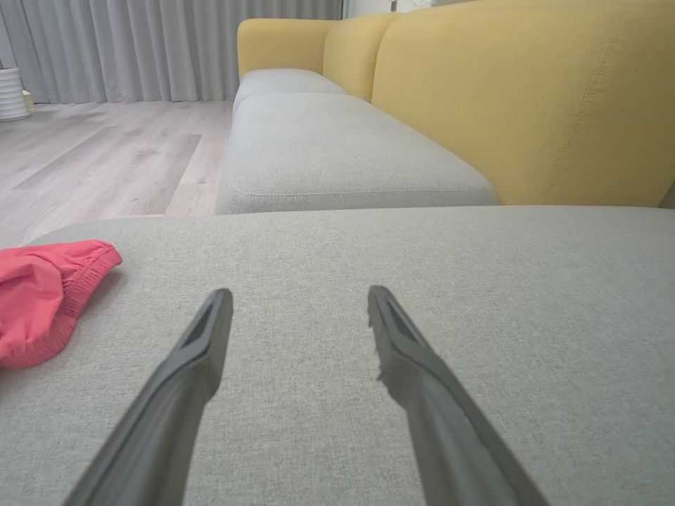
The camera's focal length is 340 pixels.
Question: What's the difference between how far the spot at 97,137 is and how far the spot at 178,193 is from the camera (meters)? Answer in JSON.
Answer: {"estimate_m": 0.7}

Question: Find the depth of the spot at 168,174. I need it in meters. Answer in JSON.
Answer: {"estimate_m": 1.6}

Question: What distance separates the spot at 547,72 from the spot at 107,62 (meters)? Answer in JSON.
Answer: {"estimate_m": 3.8}

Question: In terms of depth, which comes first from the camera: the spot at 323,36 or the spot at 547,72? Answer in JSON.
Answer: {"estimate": "spot at 547,72"}

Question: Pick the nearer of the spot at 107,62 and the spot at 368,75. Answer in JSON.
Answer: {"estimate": "spot at 368,75"}

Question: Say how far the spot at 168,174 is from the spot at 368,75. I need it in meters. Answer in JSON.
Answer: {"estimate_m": 1.0}

